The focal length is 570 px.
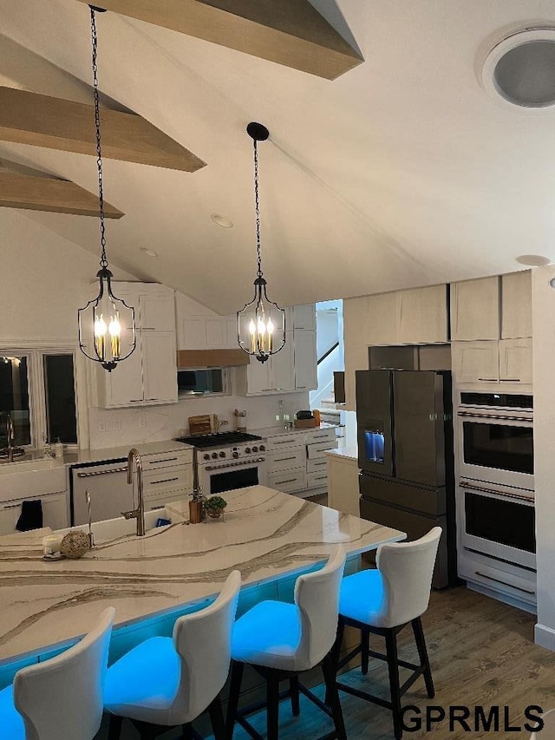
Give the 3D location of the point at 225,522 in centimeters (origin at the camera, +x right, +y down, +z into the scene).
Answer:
(-29, 87, 321)

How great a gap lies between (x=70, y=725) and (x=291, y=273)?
12.1 ft

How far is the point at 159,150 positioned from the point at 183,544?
2203 mm

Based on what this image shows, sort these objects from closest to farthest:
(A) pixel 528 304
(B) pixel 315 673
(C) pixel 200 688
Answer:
1. (C) pixel 200 688
2. (B) pixel 315 673
3. (A) pixel 528 304

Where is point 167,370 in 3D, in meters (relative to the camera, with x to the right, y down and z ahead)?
(-1.16, 0.00, 5.99)

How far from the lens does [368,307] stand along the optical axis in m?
4.94

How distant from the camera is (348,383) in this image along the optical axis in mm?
5328

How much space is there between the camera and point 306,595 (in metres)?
2.22

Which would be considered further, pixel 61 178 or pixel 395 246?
pixel 61 178

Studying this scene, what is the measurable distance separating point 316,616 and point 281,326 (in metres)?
4.81

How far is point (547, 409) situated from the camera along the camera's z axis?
3.38 metres

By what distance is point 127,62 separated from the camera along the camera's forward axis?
2.88 meters

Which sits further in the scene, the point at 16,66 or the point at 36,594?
the point at 16,66

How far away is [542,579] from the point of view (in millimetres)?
3475

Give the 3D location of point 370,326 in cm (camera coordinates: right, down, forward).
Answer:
(82, -38, 495)

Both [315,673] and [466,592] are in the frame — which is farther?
[466,592]

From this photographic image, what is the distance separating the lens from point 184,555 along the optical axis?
8.87ft

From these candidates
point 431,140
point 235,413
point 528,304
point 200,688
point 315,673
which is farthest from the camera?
point 235,413

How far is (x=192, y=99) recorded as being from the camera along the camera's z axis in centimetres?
292

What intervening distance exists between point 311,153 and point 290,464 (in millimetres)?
4315

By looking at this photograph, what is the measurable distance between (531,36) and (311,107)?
39.8 inches

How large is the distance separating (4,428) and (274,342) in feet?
10.1

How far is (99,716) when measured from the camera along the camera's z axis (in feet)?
6.17
